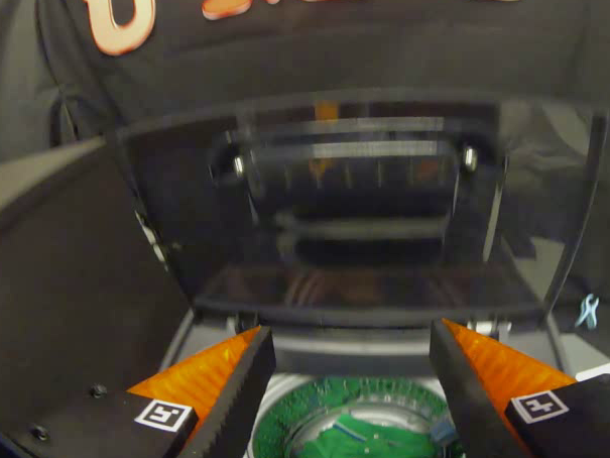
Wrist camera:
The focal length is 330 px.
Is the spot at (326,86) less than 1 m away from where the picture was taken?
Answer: yep
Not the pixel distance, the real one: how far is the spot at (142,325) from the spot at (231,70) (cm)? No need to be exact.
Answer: It's about 65 cm.
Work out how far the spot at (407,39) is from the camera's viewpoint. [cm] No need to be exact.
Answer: Maybe 52 cm.
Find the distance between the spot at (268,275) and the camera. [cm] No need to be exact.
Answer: It's 29 cm away.
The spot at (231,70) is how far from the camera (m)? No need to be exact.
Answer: Around 0.67 m.
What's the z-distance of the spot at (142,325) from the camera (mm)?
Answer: About 292 mm from the camera.
